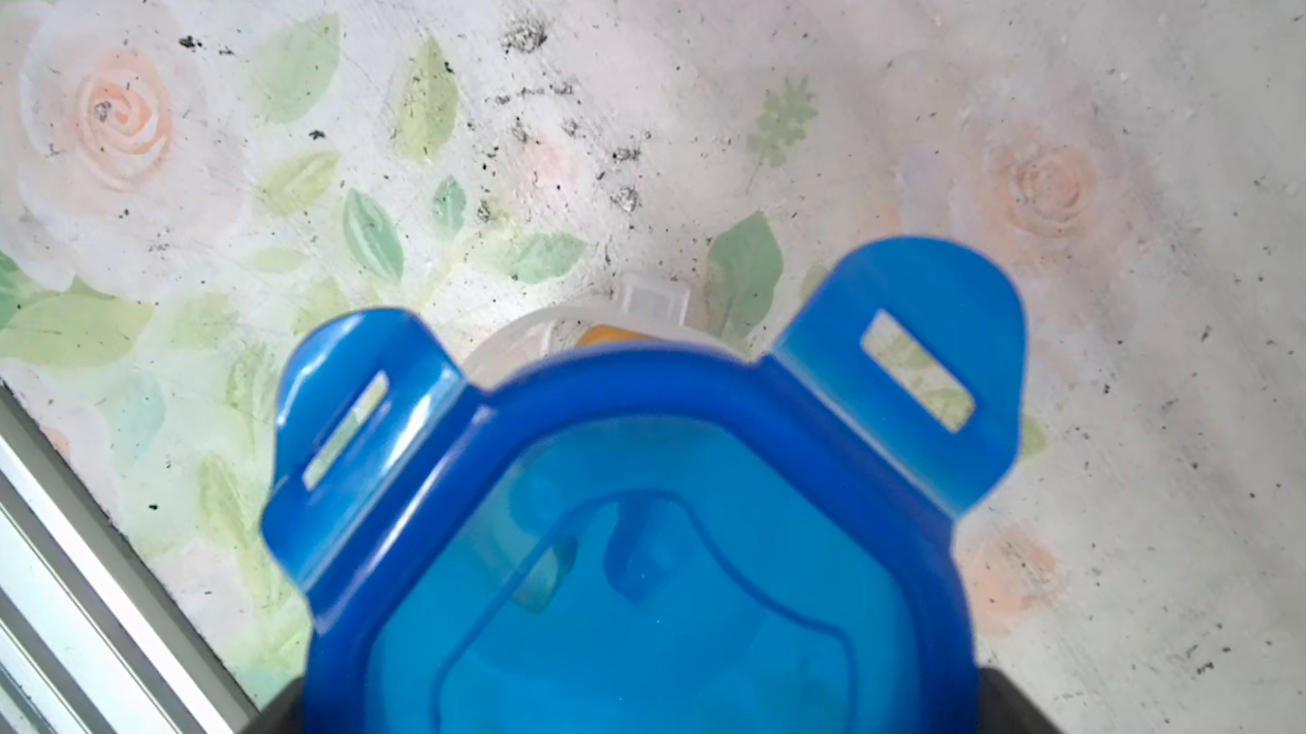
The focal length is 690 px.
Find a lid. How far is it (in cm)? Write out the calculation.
Position in the image: (633, 570)
Edges: (285, 567), (955, 567)
Apparent size = 955 - 285 = 670 px
True size ≈ 8.1 cm
Depth = focal length · true size / apparent size = 690 · 8.1 / 670 = 8.3 cm
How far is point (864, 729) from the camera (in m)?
0.087
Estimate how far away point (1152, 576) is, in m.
0.296
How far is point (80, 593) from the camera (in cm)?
28.3
